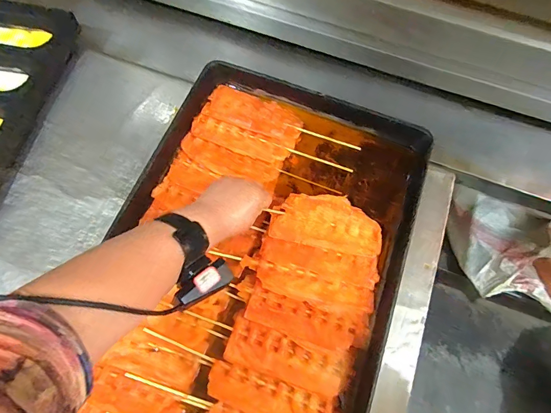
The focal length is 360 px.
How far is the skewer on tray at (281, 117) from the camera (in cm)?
61.9
